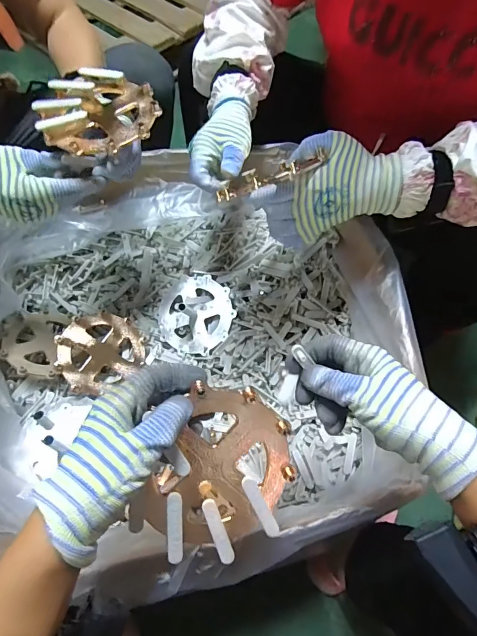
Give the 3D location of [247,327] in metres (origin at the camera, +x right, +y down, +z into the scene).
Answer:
(0.015, 0.016, 0.622)

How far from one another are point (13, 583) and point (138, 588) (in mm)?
165

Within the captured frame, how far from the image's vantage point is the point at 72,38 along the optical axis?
1.997 feet

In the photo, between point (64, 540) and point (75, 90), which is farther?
point (75, 90)

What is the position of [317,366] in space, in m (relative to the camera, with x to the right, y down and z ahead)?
(0.069, 0.042, 0.328)

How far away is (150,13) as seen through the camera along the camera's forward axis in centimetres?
141.6

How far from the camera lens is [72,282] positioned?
2.320ft

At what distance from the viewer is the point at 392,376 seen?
0.961 feet

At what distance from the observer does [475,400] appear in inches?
30.94

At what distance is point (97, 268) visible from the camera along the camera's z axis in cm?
69.9

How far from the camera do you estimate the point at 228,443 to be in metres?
0.30

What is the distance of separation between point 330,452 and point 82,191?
0.47 meters

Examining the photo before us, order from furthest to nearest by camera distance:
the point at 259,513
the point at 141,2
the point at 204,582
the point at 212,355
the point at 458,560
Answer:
the point at 141,2
the point at 212,355
the point at 204,582
the point at 259,513
the point at 458,560

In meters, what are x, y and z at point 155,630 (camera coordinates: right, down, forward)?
(-0.131, 0.495, 0.584)

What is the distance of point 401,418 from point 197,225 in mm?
526

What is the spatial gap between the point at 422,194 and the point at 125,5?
1.60m

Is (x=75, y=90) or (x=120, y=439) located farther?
(x=75, y=90)

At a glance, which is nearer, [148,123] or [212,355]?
[148,123]

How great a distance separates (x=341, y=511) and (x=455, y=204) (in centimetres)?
36.1

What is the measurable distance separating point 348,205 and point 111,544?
42.8 cm

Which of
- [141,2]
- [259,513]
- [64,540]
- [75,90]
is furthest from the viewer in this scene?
[141,2]

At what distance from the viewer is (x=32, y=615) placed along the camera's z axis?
0.677 ft

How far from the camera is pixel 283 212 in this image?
1.446 ft
